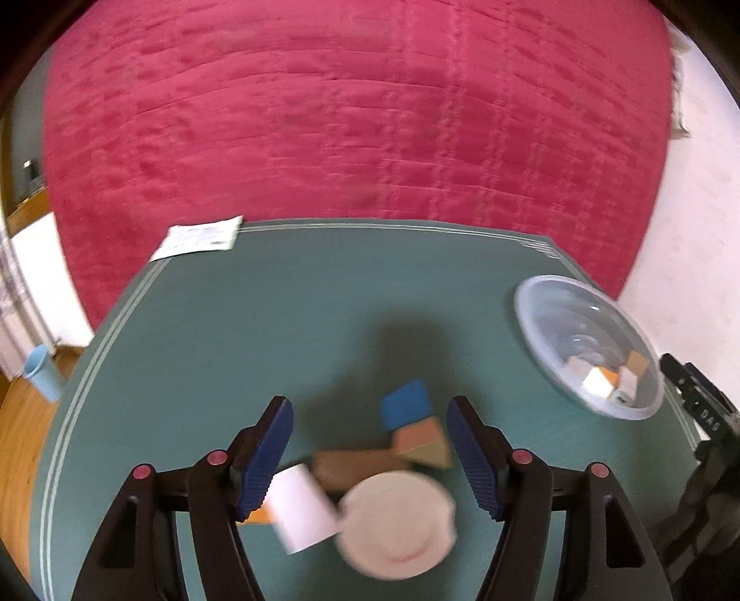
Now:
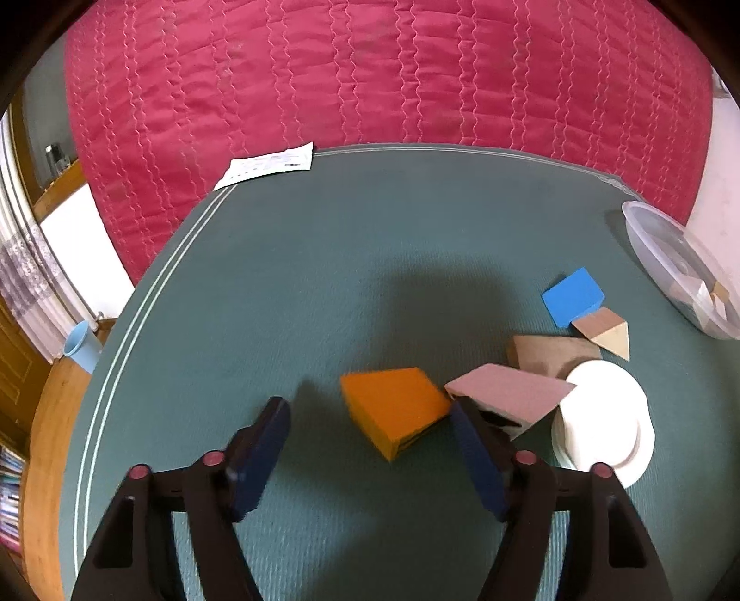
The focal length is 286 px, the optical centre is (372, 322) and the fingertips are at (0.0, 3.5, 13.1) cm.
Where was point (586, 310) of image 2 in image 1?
[411, 420]
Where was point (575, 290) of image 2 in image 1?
[408, 399]
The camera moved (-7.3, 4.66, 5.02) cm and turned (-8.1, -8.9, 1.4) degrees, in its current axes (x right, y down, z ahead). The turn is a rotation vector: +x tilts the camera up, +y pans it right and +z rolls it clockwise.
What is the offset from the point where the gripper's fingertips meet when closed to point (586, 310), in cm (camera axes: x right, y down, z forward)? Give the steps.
In image 1: (411, 420)
Lens distortion: too large to triangulate
Estimated depth: about 13.8 cm
Right of the camera: about 13.0 cm
Down from the camera: about -0.8 cm
Offset = (right, down, depth) - fingertips = (13.0, -0.8, 13.8) - (0.0, 3.5, 13.1) = (13.0, -4.3, 0.7) cm
Between the fingers? no
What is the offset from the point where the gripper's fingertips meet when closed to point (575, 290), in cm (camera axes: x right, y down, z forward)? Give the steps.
In image 1: (408, 399)
Lens distortion: too large to triangulate
Estimated depth: about 14.8 cm
Right of the camera: about 13.0 cm
Down from the camera: about -2.1 cm
Offset = (right, down, depth) - fingertips = (13.0, -2.1, 14.8) - (0.0, 3.5, 13.1) = (13.0, -5.6, 1.7) cm
Between the fingers? no
